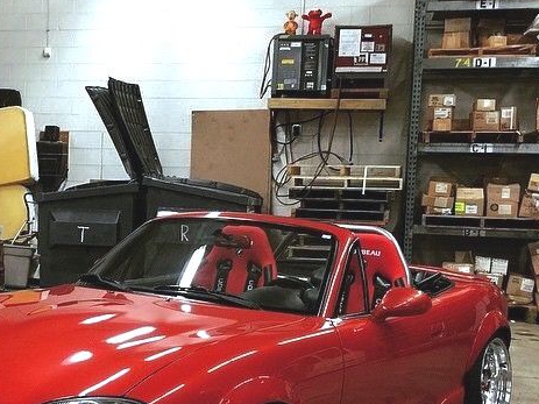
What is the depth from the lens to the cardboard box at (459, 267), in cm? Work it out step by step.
Edges: (442, 266), (474, 268)
Actual size across the line of sight ≈ 33.0 cm
Size in pixels = √((474 - 442)² + (268 - 266)²) = 32 px
Focal length ≈ 750 px
Distance = focal length · actual size / size in pixels = 750 · 33.0 / 32 = 773.4 cm
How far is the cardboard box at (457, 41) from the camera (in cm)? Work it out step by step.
Edges: (441, 42), (470, 41)
Actual size across the line of sight ≈ 30.6 cm
Size in pixels = √((470 - 441)² + (42 - 41)²) = 29 px
Distance = focal length · actual size / size in pixels = 750 · 30.6 / 29 = 791.4 cm
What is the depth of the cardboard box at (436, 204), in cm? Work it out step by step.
Edges: (422, 203), (453, 206)
Actual size across the line of sight ≈ 32.4 cm
Size in pixels = √((453 - 422)² + (206 - 203)²) = 31 px
Distance = focal length · actual size / size in pixels = 750 · 32.4 / 31 = 783.9 cm
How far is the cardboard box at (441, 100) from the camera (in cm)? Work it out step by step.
Edges: (427, 100), (455, 100)
Actual size across the line of sight ≈ 29.1 cm
Size in pixels = 455 - 427 = 28 px
Distance = focal length · actual size / size in pixels = 750 · 29.1 / 28 = 779.5 cm
